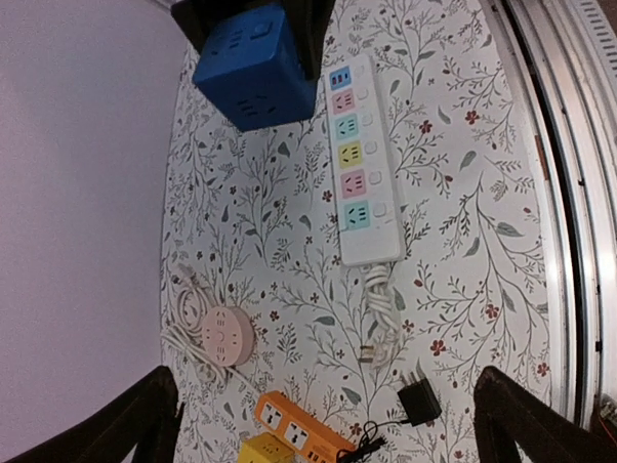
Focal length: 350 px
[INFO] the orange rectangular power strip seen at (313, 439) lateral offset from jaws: 1.7 centimeters to the left.
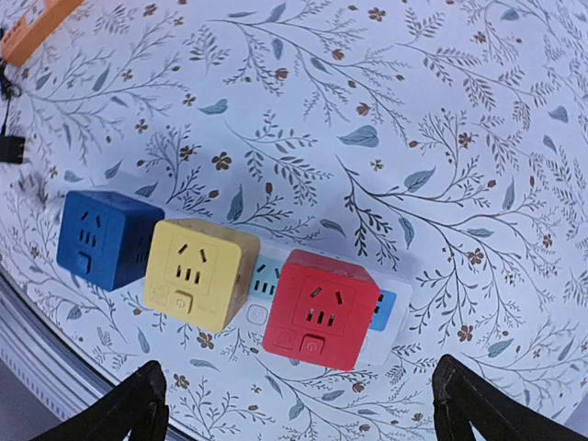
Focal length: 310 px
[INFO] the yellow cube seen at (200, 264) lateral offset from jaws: 5.7 centimeters to the left.
